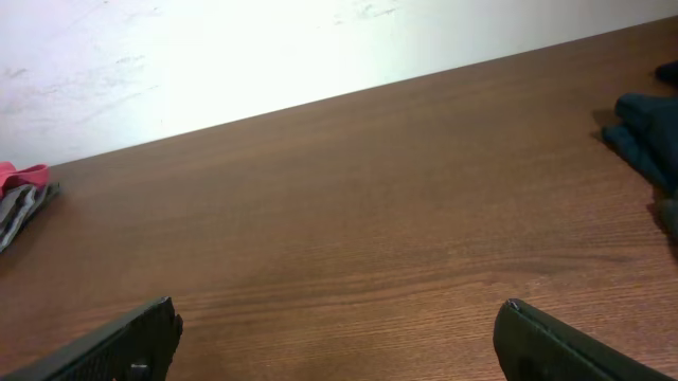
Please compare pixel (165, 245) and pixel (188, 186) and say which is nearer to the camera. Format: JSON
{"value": "pixel (165, 245)"}
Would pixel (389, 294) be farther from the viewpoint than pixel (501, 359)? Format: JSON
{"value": true}
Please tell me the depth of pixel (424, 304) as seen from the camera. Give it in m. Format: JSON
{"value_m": 0.261}
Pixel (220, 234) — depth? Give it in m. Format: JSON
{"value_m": 0.386}
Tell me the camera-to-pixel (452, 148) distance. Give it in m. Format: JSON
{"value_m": 0.406}
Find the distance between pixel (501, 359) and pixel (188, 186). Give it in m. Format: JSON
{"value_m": 0.473}
